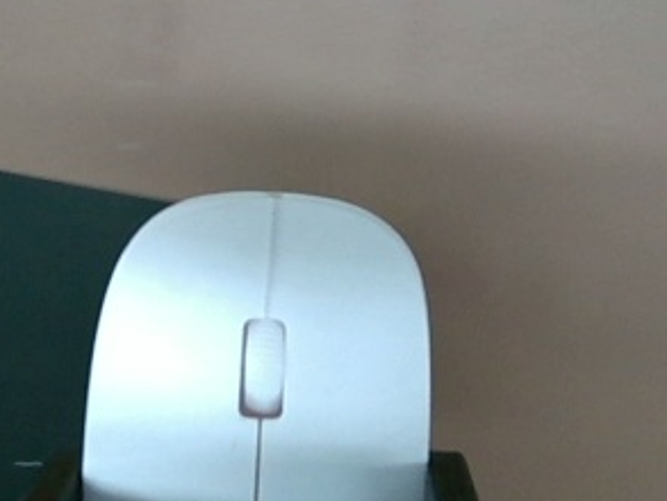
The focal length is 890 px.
> How far away from the viewer does the spot at column 246, row 135 sit? Use a full sentence.
Seen from the camera, the spot at column 246, row 135 lies at a depth of 31.4 cm.
> What's the camera depth reading for the spot at column 567, row 115? Use a full sentence.
From the lens, the spot at column 567, row 115 is about 30.6 cm away.
> Kindly provide the distance between the spot at column 176, row 449 and the glossy white oval mouse at column 253, row 449. Use a full sentence. Not visible? Then just say "absent".
A straight line from the spot at column 176, row 449 to the glossy white oval mouse at column 253, row 449 would be 1.3 cm long.
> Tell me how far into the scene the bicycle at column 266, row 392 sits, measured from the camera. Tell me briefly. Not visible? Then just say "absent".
absent
